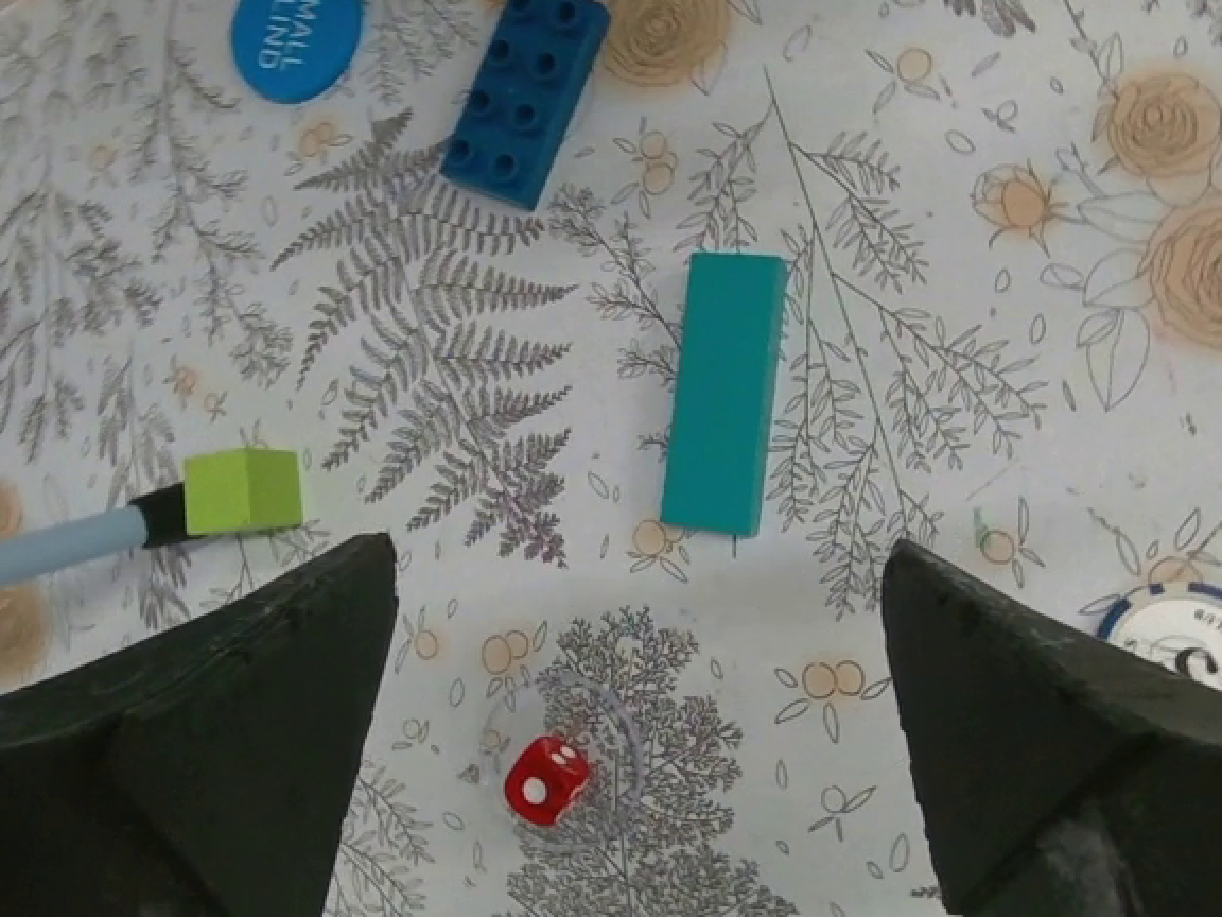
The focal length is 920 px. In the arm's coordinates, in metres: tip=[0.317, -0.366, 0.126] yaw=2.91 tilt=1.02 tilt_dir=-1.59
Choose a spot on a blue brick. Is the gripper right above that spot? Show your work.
Blue brick: pixel (550, 32)
Where the gripper would land: (763, 559)
Offset right in the picture ≈ -0.059 m
Offset up in the picture ≈ 0.156 m
Picture right, in the arm's axes = (cos(yaw), sin(yaw)) = (cos(2.91), sin(2.91)) = (-0.973, 0.230)
Picture up, in the arm's axes = (-sin(yaw), cos(yaw)) = (-0.230, -0.973)
Move = offset right × picture right + offset up × picture up = -0.059 × (-0.973, 0.230) + 0.156 × (-0.230, -0.973) = (0.022, -0.165) m
Target = tip + move = (0.317, -0.366) + (0.022, -0.165) = (0.339, -0.531) m
Distance to move = √(0.022² + (-0.165)²) = 0.166 m
Lined up (within 0.02 m)? 0.166 ≥ 0.02, so no
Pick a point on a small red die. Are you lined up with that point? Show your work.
Small red die: pixel (550, 775)
Where the gripper would land: (763, 559)
Offset right in the picture ≈ -0.055 m
Offset up in the picture ≈ -0.059 m
Picture right, in the arm's axes = (cos(yaw), sin(yaw)) = (cos(2.91), sin(2.91)) = (-0.973, 0.230)
Picture up, in the arm's axes = (-sin(yaw), cos(yaw)) = (-0.230, -0.973)
Move = offset right × picture right + offset up × picture up = -0.055 × (-0.973, 0.230) + (-0.059) × (-0.230, -0.973) = (0.067, 0.045) m
Target = tip + move = (0.317, -0.366) + (0.067, 0.045) = (0.384, -0.321) m
Distance to move = √(0.067² + 0.045²) = 0.081 m
Lined up (within 0.02 m)? 0.081 ≥ 0.02, so no
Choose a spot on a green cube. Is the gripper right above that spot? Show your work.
Green cube: pixel (245, 489)
Where the gripper would land: (763, 559)
Offset right in the picture ≈ -0.154 m
Offset up in the picture ≈ 0.019 m
Picture right, in the arm's axes = (cos(yaw), sin(yaw)) = (cos(2.91), sin(2.91)) = (-0.973, 0.230)
Picture up, in the arm's axes = (-sin(yaw), cos(yaw)) = (-0.230, -0.973)
Move = offset right × picture right + offset up × picture up = -0.154 × (-0.973, 0.230) + 0.019 × (-0.230, -0.973) = (0.145, -0.054) m
Target = tip + move = (0.317, -0.366) + (0.145, -0.054) = (0.462, -0.420) m
Distance to move = √(0.145² + (-0.054)²) = 0.155 m
Lined up (within 0.02 m)? 0.155 ≥ 0.02, so no
